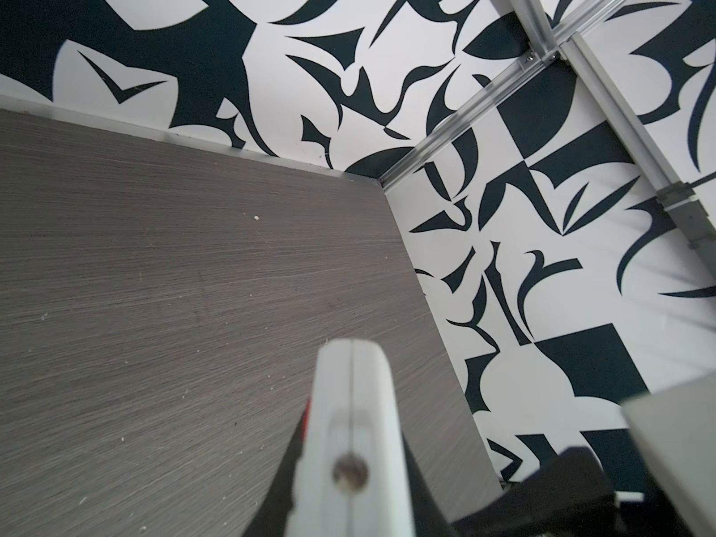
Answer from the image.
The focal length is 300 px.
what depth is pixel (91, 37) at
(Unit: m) 0.298 m
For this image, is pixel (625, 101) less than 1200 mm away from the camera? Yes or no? yes
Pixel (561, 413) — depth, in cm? 62.4 cm
